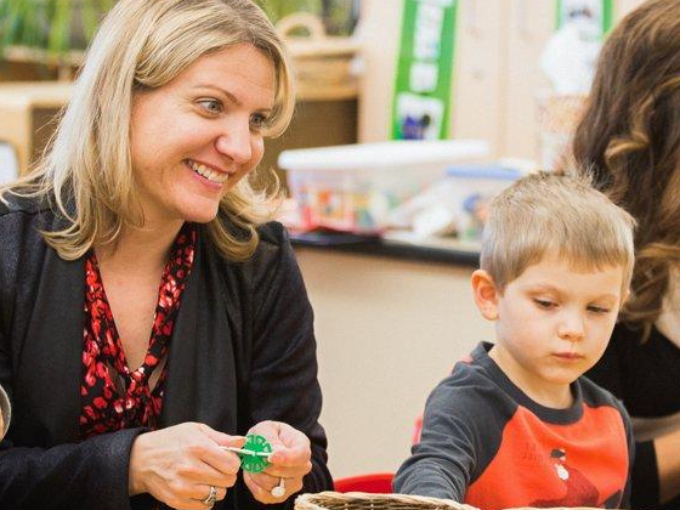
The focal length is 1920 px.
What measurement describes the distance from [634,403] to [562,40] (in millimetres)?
2084

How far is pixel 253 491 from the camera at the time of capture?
84.5 inches

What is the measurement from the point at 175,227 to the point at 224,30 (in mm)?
243

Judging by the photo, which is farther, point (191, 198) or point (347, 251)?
point (347, 251)

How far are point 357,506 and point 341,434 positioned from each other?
2311 millimetres

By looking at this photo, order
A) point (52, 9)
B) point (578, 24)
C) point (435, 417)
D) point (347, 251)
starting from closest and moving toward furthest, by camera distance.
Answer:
point (435, 417) < point (347, 251) < point (578, 24) < point (52, 9)

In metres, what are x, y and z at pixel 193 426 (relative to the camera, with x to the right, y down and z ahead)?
(-0.16, 0.19, 2.09)

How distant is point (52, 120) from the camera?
261cm

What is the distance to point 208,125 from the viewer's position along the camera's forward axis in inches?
87.0

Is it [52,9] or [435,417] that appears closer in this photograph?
[435,417]

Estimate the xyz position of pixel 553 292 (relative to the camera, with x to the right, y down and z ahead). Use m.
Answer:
(0.25, 0.04, 2.25)

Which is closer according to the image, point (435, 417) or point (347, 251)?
point (435, 417)

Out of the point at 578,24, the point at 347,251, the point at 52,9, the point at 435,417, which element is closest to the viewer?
the point at 435,417

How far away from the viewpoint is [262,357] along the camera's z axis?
7.66 ft

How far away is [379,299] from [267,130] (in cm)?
176

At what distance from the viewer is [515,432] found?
7.38 ft

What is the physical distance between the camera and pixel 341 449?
4.17 metres

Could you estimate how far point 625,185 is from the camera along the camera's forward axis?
2798 millimetres

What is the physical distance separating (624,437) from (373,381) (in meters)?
1.71

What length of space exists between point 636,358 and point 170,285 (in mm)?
833

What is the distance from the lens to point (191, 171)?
222 centimetres

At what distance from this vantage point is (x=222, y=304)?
2.29 metres

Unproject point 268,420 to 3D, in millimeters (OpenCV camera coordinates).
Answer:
(-82, 193, 2249)
